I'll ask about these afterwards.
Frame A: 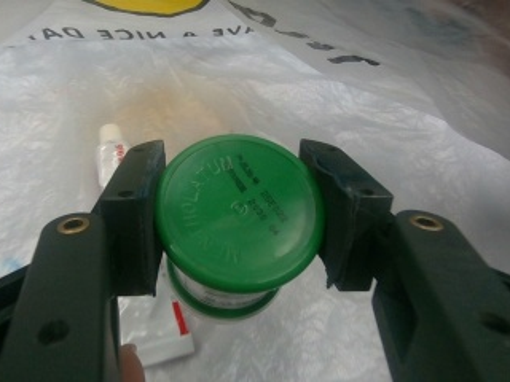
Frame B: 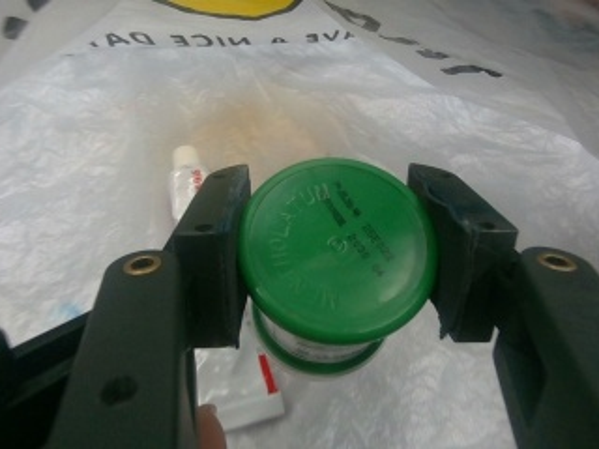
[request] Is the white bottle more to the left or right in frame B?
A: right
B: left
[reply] B: left
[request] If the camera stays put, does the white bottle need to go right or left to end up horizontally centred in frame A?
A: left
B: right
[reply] B: right
